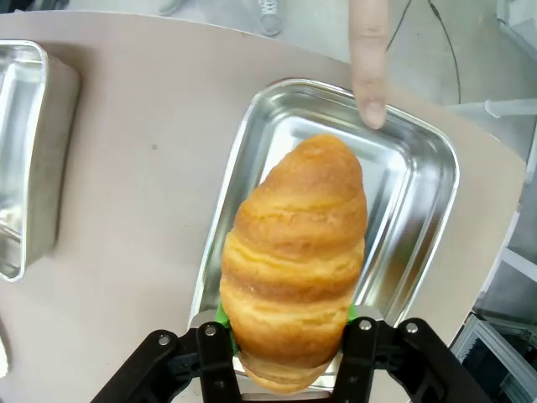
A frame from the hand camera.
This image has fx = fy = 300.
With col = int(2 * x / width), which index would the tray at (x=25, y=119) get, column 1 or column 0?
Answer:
column 0
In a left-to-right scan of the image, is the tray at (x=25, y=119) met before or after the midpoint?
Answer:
before
